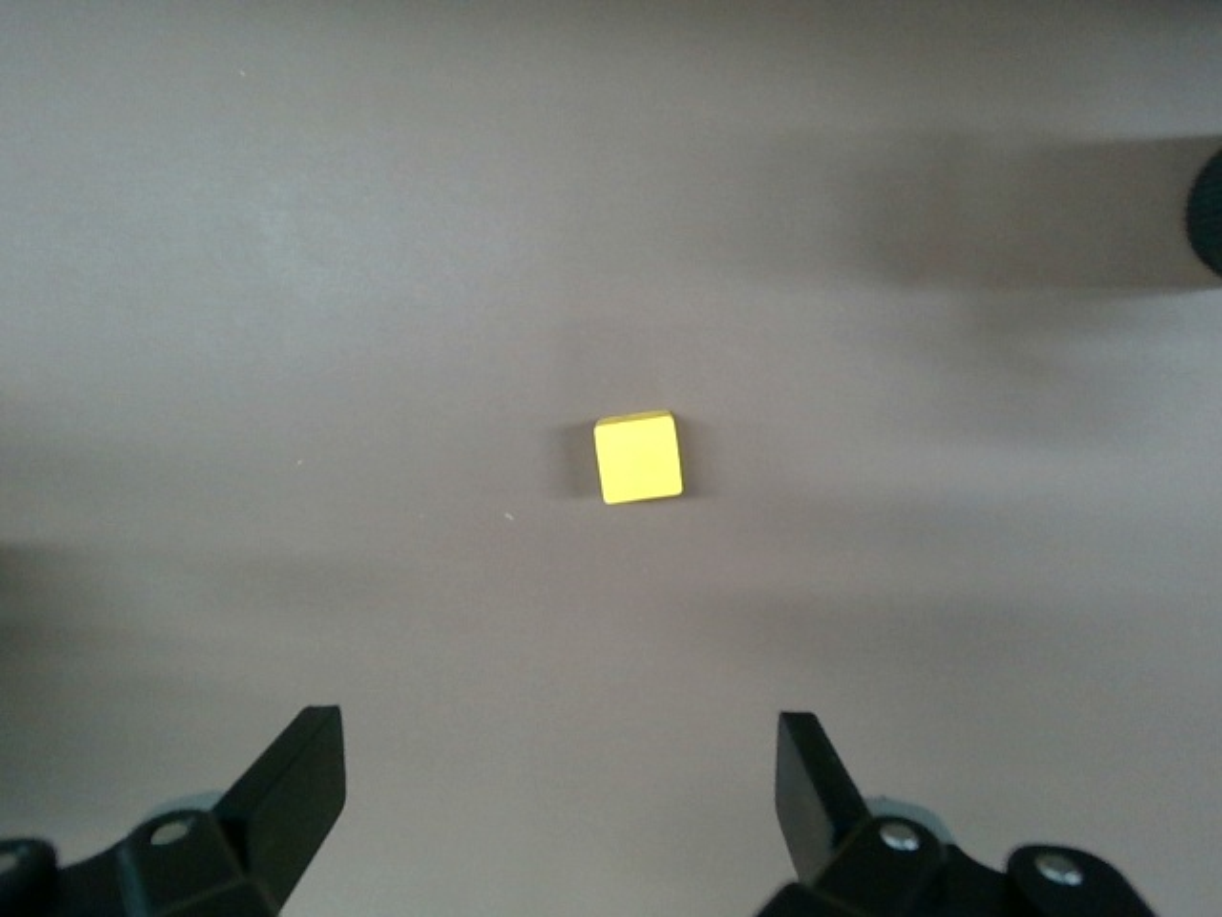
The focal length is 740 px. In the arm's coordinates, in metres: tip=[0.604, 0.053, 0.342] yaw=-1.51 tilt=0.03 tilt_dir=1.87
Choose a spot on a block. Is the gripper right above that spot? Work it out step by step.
Block: at (634, 461)
Spot straight below the gripper: (608, 498)
Offset right in the image ≈ 0.017 m
Offset up in the image ≈ 0.023 m
Image right, in the arm's axes = (cos(yaw), sin(yaw)) = (cos(-1.51), sin(-1.51)) = (0.061, -0.998)
Image up, in the arm's axes = (-sin(yaw), cos(yaw)) = (0.998, 0.061)
Move = offset right × image right + offset up × image up = 0.017 × (0.061, -0.998) + 0.023 × (0.998, 0.061) = (0.024, -0.016) m
Target = tip + move = (0.604, 0.053) + (0.024, -0.016) = (0.628, 0.037) m
Distance to move = √(0.024² + (-0.016)²) = 0.029 m
Lined up (within 0.02 m)? 0.029 ≥ 0.02, so no
